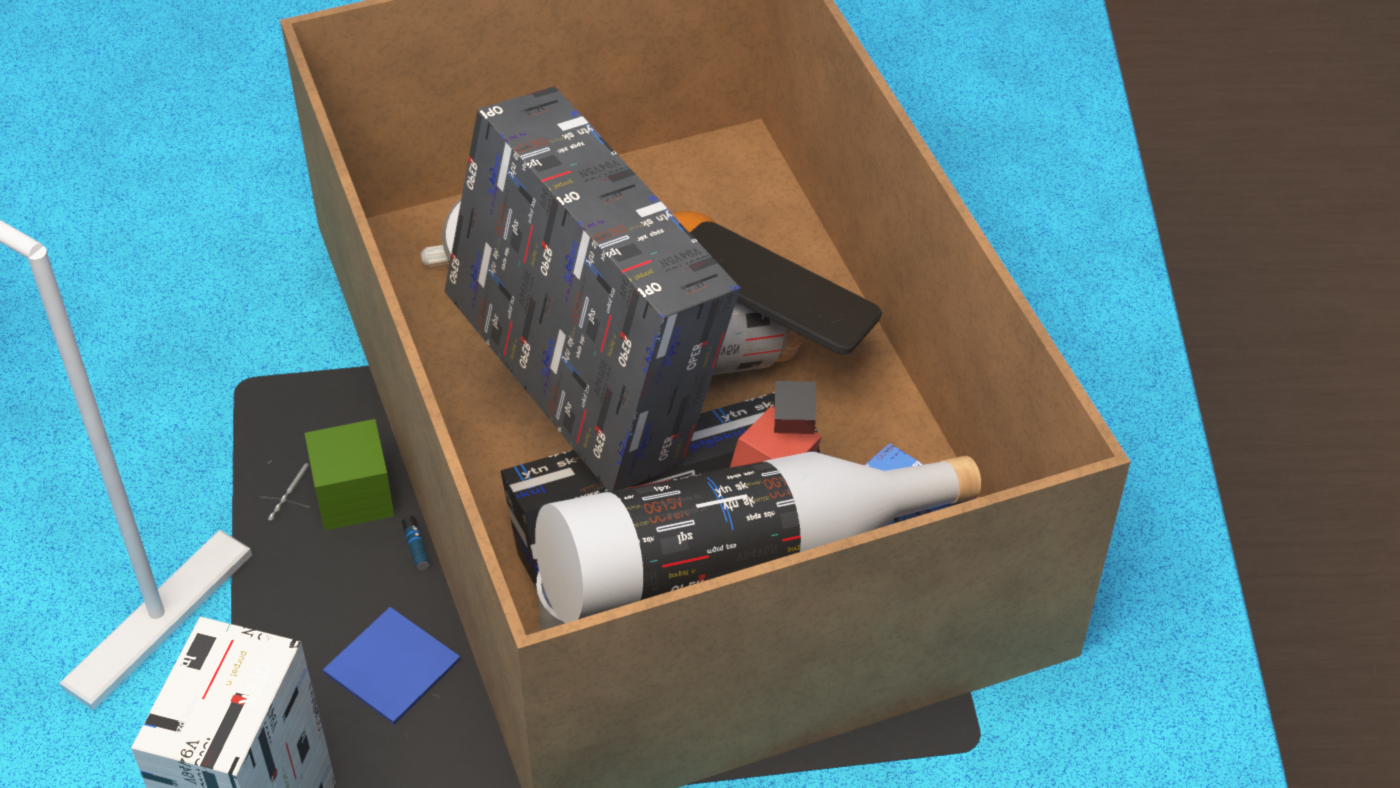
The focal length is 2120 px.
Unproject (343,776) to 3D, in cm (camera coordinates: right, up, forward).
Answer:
(-24.0, -25.7, 142.3)

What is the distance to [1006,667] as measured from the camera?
4.799ft

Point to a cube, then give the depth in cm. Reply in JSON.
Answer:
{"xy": [795, 407], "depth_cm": 142.9}

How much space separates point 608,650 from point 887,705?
259 millimetres

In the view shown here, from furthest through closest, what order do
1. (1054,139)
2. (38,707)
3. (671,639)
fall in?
(1054,139)
(38,707)
(671,639)

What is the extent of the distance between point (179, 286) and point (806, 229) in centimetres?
51.4

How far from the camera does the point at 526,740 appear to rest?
1.315 meters

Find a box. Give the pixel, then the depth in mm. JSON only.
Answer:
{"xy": [235, 716], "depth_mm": 1251}

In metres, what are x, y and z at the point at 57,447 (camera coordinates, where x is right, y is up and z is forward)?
(-0.487, -0.041, 1.607)

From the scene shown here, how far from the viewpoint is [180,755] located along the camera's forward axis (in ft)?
4.049

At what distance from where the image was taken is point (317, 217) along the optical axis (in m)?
1.745

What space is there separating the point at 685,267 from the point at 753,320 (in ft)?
0.799

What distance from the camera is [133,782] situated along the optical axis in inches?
55.94

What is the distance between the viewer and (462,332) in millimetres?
1681

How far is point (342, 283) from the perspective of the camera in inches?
66.43

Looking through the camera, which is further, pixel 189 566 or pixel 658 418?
pixel 189 566

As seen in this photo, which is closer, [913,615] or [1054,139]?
[913,615]

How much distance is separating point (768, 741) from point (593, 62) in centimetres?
60.5

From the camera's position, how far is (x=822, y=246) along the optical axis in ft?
5.724
